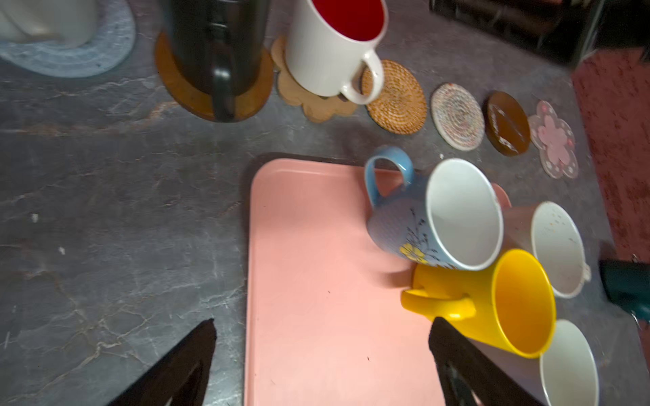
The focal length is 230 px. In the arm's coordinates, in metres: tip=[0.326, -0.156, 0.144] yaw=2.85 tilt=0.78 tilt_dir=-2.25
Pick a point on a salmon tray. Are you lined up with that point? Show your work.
Salmon tray: at (317, 263)
Going straight down, the gripper lands at: (270, 293)
Offset right in the image: about 0.047 m
Offset up in the image: about 0.025 m
Image right, in the arm's axes = (cos(yaw), sin(yaw)) = (cos(2.85), sin(2.85)) = (-0.958, 0.287)
Image up, in the arm's axes = (-sin(yaw), cos(yaw)) = (-0.287, -0.958)
Move = offset right * image right + offset up * image up = 0.047 * (-0.958, 0.287) + 0.025 * (-0.287, -0.958) = (-0.052, -0.010) m
New position = tip + move = (0.326, -0.156) + (-0.052, -0.010) = (0.274, -0.166) m
Distance to move = sqrt((-0.052)^2 + (-0.010)^2) = 0.053 m
Lined up (within 0.02 m)? 0.053 >= 0.02, so no
